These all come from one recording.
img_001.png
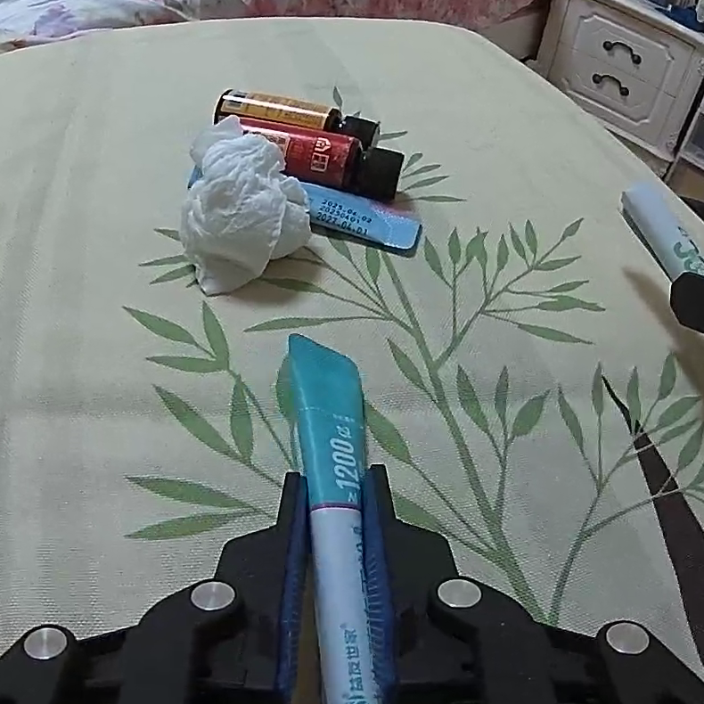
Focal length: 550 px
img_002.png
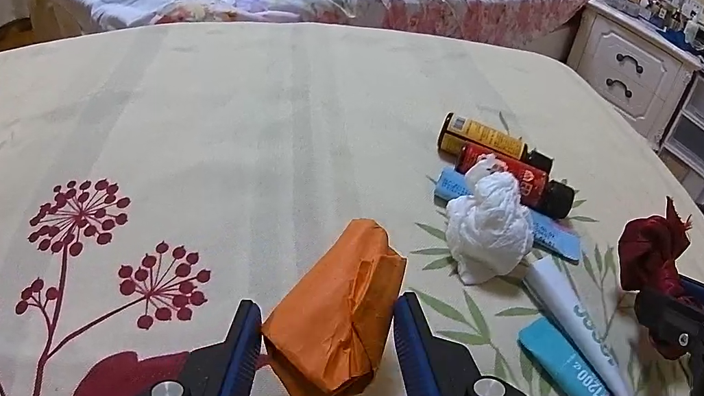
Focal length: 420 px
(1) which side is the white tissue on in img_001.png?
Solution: left
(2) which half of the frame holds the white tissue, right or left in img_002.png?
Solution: right
